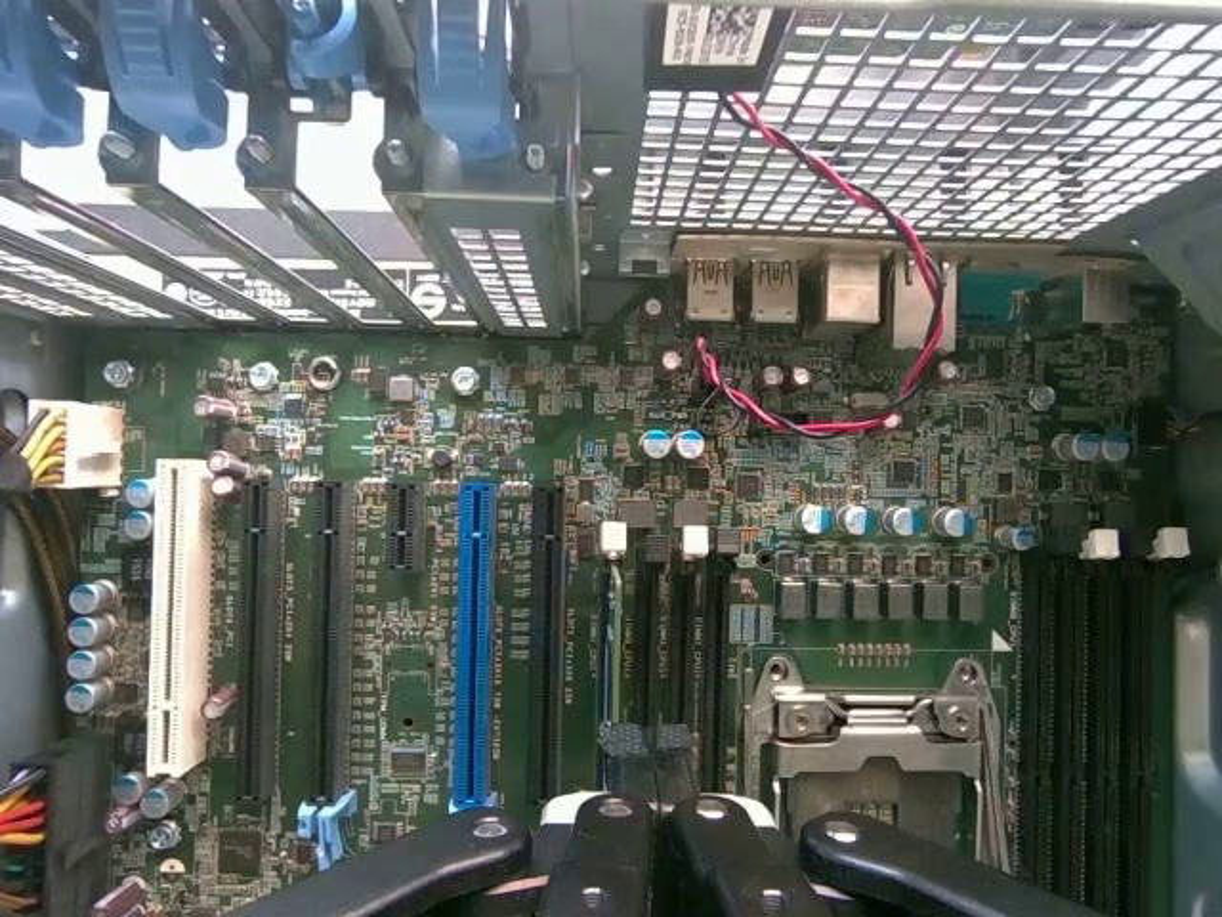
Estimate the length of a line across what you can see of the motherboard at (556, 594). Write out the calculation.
Physical size ≈ 29.8 cm
Endpoints: (119, 603), (1144, 584)
Size in the image = sqrt((1144 - 119)^2 + (603 - 584)^2) = 1025 px
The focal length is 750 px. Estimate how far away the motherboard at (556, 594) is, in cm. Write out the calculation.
Distance from the camera = focal length * physical size / size in the image = 750 * 29.8 / 1025 = 21.8 cm
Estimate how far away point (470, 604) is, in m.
0.213
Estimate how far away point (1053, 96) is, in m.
0.119
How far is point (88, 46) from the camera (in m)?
0.105
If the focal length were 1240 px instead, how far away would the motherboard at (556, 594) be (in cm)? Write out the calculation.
Distance from the camera = focal length * physical size / size in the image = 1240 * 29.8 / 1025 = 36.1 cm
